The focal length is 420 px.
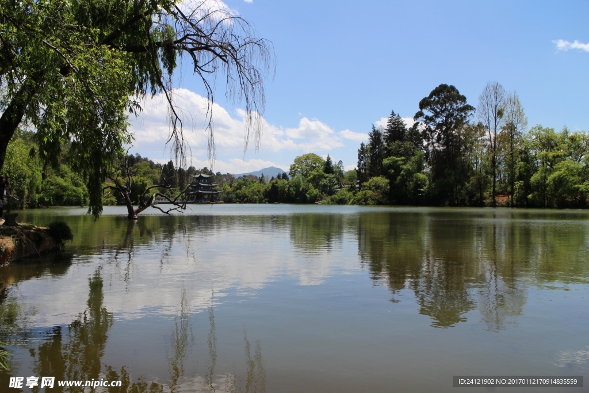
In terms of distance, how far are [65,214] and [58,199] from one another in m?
27.2

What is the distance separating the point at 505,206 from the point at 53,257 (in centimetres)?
5677

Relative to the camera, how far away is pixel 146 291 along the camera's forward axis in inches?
327

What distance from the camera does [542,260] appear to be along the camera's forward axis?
11.9 metres

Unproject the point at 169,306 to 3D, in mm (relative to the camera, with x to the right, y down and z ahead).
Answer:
(-2156, 1902, 7246)

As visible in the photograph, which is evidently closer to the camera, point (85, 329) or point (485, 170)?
point (85, 329)

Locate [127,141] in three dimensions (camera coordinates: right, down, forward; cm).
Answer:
(-227, -75, 571)

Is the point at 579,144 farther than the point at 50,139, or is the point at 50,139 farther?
the point at 579,144

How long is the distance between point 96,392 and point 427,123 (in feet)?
225

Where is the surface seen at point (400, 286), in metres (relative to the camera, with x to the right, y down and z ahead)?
(2.20, 1.88, 8.70)

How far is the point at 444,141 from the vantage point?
6391 centimetres

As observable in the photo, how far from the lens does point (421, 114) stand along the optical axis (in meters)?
66.9

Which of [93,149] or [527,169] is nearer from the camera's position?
[93,149]

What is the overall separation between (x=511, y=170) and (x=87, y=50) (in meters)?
60.0

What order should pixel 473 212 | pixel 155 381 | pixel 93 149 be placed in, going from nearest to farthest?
pixel 155 381, pixel 93 149, pixel 473 212

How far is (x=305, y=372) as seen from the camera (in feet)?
15.1

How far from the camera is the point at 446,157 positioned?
2515 inches

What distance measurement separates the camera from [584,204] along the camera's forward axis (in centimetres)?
4894

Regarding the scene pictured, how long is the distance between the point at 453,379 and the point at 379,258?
813cm

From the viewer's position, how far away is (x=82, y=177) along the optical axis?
37.9 feet

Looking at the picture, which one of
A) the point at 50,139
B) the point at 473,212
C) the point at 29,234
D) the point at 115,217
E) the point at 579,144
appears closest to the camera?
the point at 50,139

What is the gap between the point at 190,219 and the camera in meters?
33.1

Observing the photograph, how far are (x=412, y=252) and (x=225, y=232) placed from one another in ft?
34.9
